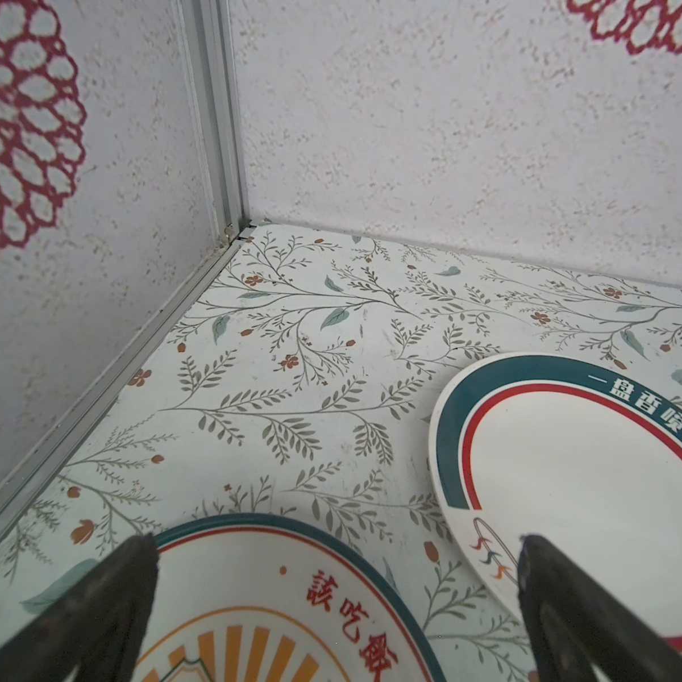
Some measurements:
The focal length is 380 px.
> How should I move, left or right, to get my gripper in line with the sunburst plate seen at (271,603)?
Left
> What distance along the pointing axis separates the jaws from the sunburst plate seen at (271,603)? In m, please.
Roughly 0.042 meters
